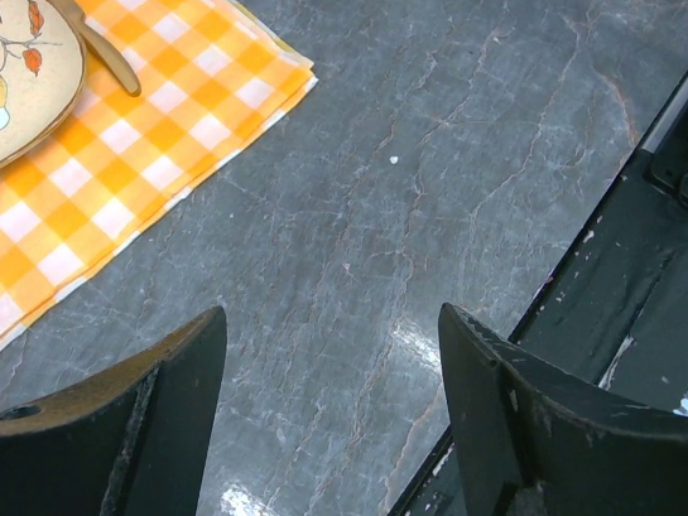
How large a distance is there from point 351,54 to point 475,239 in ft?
0.639

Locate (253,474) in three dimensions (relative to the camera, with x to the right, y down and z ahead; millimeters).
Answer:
(-59, 142, 322)

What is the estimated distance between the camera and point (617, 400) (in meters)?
0.082

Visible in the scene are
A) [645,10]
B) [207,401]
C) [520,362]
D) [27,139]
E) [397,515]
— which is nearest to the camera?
[520,362]

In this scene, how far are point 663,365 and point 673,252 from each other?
3.47 inches

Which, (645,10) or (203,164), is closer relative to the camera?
(203,164)

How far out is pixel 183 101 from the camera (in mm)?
403

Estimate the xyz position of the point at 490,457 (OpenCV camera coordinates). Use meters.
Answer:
(0.029, 0.040, 0.100)

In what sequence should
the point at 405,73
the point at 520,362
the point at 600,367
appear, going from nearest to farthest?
the point at 520,362
the point at 600,367
the point at 405,73

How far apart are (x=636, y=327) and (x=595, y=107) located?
19.0 centimetres

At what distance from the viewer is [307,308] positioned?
1.175 feet

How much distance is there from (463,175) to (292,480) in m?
0.259

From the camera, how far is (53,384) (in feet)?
1.097

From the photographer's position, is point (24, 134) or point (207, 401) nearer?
point (207, 401)

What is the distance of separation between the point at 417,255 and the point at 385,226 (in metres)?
0.033

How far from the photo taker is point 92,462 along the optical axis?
2.64 inches

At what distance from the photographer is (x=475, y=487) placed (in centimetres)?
11.0

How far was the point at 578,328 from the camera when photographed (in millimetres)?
359

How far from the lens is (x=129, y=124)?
15.56 inches

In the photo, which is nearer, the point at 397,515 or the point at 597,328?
the point at 397,515

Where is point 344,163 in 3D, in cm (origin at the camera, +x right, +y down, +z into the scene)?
(0.0, -7.6, 39.7)

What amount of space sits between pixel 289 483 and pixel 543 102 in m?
0.362

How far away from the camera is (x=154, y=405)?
3.50 inches
